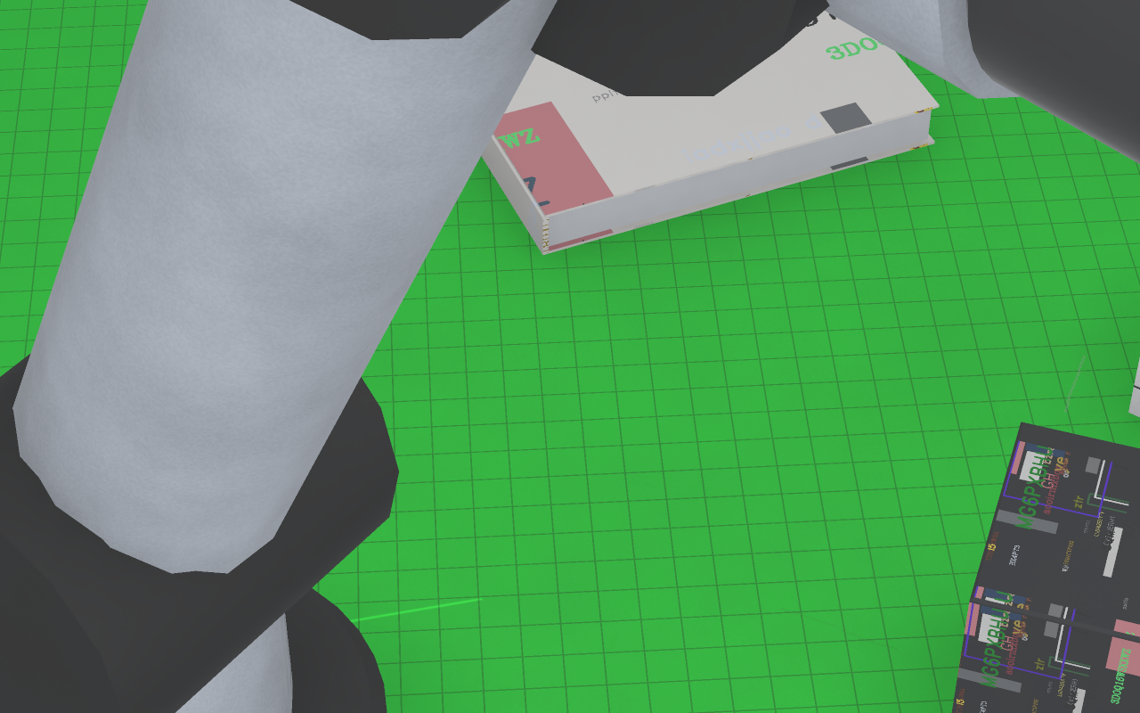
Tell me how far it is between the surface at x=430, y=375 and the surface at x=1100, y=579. about 23.8 cm
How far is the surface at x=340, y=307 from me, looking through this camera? about 50.5 cm
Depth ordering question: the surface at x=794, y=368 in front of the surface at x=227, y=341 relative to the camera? no
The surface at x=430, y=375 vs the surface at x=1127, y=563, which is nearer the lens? the surface at x=1127, y=563
